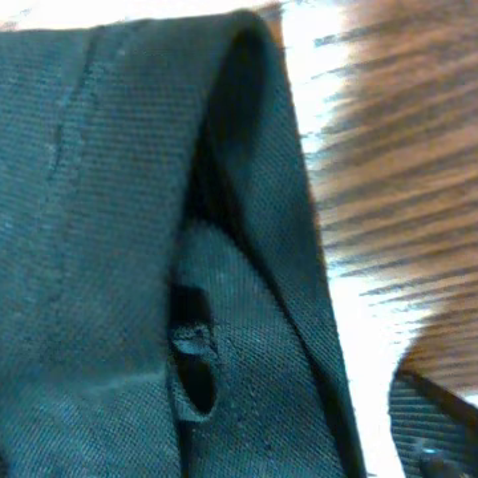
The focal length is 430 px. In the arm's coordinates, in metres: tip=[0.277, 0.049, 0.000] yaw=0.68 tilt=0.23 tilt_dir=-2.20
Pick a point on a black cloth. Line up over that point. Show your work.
Black cloth: at (52, 250)
Where the gripper would land: (205, 395)
Gap right in the picture ≈ -0.020 m
Gap up in the picture ≈ 0.044 m
Picture right, in the arm's axes = (cos(yaw), sin(yaw)) = (cos(0.68), sin(0.68)) = (0.778, 0.629)
Picture up, in the arm's axes = (-sin(yaw), cos(yaw)) = (-0.629, 0.778)
Move = gap right × picture right + gap up × picture up = -0.020 × (0.778, 0.629) + 0.044 × (-0.629, 0.778) = (-0.043, 0.022) m
New position = tip + move = (0.277, 0.049) + (-0.043, 0.022) = (0.234, 0.071) m
Length of the move = √((-0.043)² + 0.022²) = 0.048 m
Lined up already (within 0.02 m)? 0.048 ≥ 0.02, so no
